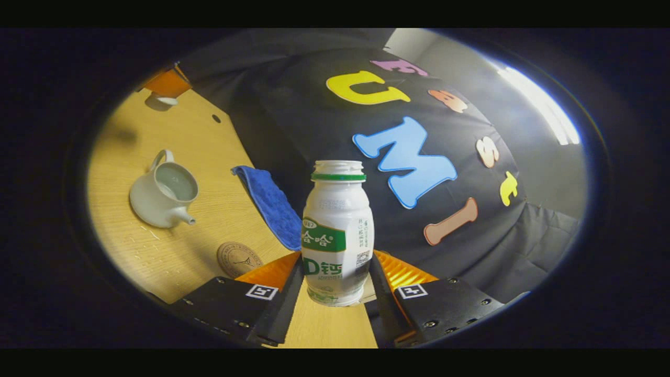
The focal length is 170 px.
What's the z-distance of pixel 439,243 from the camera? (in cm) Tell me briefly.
From the lens, pixel 439,243 is about 55.5 cm away.
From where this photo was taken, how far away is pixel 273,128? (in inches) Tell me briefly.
The estimated depth of pixel 273,128 from the camera is 25.1 in.
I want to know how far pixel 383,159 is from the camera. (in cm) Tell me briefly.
Relative to the camera, pixel 383,159 sits at a depth of 57.6 cm.
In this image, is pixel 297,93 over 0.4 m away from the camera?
yes
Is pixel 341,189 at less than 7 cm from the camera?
no
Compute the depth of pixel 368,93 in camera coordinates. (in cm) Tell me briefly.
The depth of pixel 368,93 is 59.5 cm.
